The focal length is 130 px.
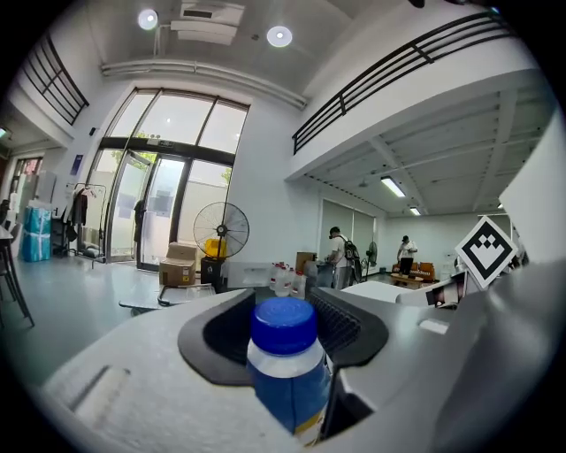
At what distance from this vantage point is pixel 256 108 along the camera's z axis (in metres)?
2.95

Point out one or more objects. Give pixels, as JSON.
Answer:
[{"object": "bottle", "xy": [285, 368]}]

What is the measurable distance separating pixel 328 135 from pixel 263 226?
84.05 inches

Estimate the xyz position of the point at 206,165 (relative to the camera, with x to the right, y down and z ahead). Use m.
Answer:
(-1.738, -1.327, 2.688)

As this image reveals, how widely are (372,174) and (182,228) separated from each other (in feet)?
14.28

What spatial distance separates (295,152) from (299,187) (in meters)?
0.91

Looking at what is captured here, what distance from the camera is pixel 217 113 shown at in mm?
2731

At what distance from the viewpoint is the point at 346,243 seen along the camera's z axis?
2.49m

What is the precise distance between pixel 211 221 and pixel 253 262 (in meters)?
1.20

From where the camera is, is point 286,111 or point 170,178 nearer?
point 170,178

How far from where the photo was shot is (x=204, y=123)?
2.56m

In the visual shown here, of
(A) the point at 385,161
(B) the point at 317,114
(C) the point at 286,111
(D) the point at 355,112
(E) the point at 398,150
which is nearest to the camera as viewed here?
(D) the point at 355,112

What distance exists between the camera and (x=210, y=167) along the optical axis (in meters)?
2.73

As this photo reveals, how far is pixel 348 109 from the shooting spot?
5.655ft

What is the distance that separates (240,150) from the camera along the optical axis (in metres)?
2.73

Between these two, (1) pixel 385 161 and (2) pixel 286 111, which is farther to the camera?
(2) pixel 286 111

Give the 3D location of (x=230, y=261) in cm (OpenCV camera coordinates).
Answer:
(-102.1, 74.3, 247.6)

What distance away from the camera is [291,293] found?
234.5 cm
